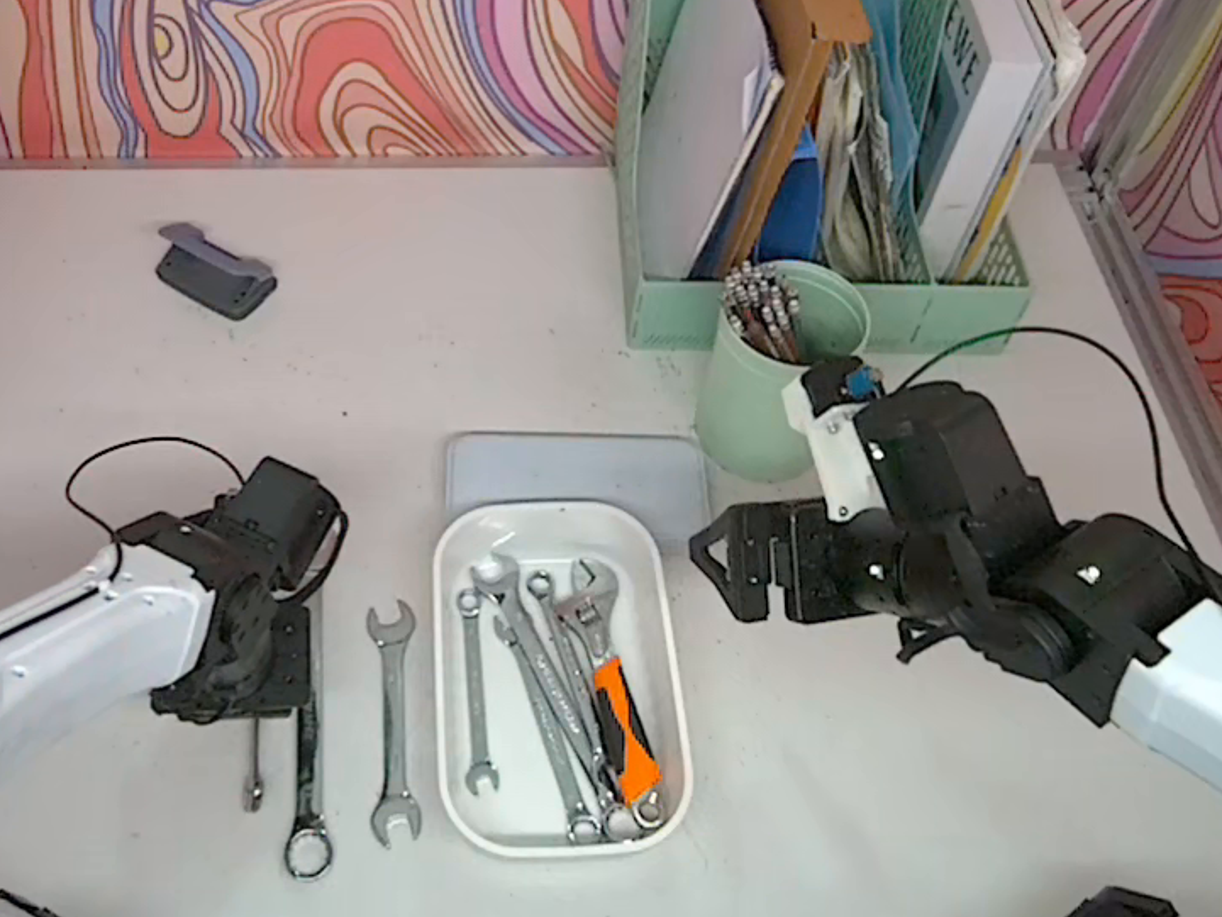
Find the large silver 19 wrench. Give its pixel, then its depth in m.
(499, 580), 0.936 m
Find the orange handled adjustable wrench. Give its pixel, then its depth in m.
(639, 797), 0.820 m
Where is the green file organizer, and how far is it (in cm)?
(885, 95), 94.5 cm
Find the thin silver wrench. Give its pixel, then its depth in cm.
(468, 599), 93.0 cm
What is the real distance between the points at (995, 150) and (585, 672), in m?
0.52
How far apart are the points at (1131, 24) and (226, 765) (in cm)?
100.8
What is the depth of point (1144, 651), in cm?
52.2
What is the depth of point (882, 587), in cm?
66.3
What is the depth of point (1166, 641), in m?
0.52
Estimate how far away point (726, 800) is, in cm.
84.8
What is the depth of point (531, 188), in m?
1.25
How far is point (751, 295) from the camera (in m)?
0.90
